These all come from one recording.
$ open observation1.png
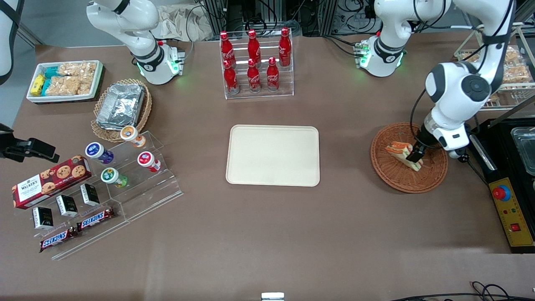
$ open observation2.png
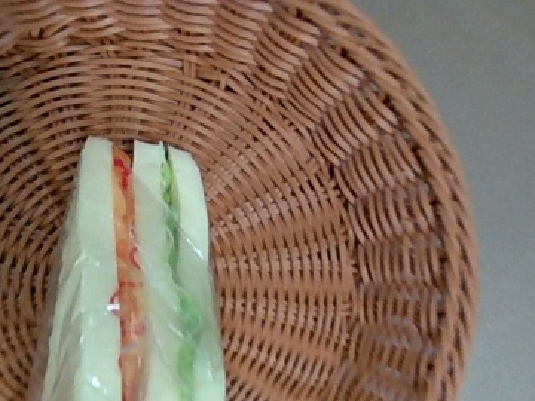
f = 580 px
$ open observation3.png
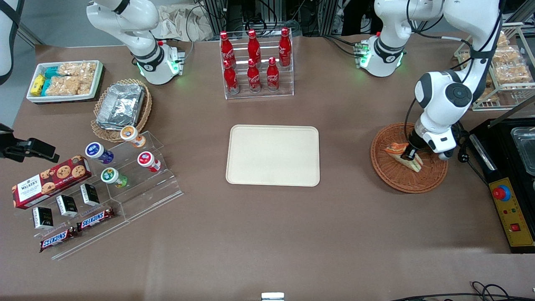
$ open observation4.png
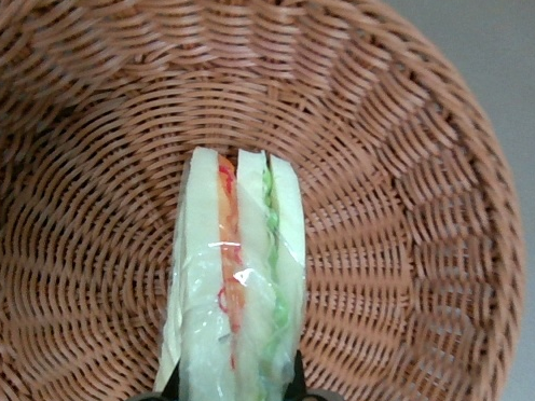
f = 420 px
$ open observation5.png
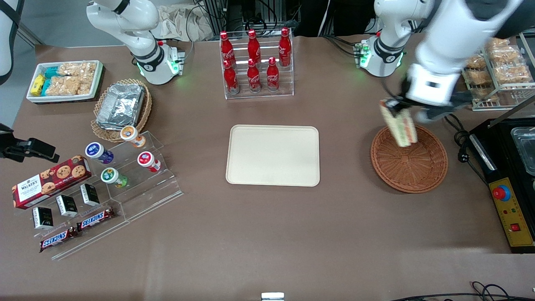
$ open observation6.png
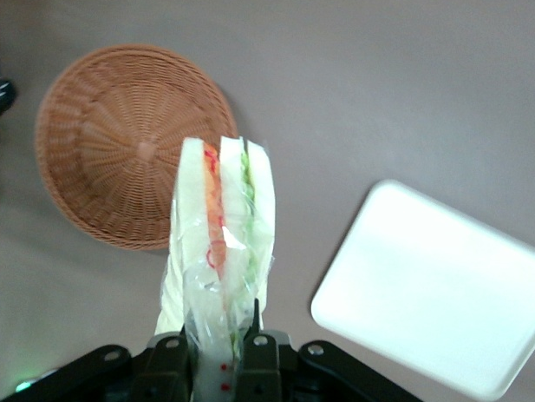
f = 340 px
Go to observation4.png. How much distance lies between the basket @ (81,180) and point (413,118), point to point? approximately 17.0 cm
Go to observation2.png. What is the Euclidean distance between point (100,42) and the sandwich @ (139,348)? approximately 14.0 cm
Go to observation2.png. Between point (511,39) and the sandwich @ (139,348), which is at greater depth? point (511,39)
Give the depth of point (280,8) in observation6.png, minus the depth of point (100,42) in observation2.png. 25.1 cm
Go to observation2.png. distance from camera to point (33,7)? approximately 23.5 cm
